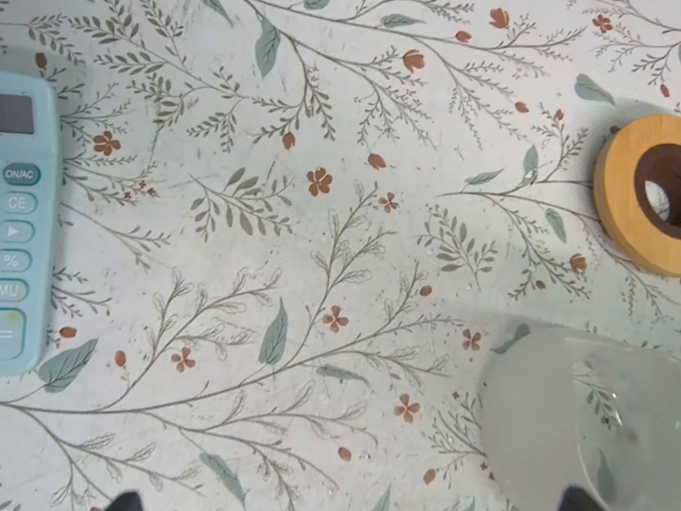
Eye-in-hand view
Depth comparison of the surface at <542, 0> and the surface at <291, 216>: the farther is the surface at <542, 0>.
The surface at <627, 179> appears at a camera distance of 33.2 cm.
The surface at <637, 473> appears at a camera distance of 32.4 cm.
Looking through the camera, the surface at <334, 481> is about 30.1 cm away.
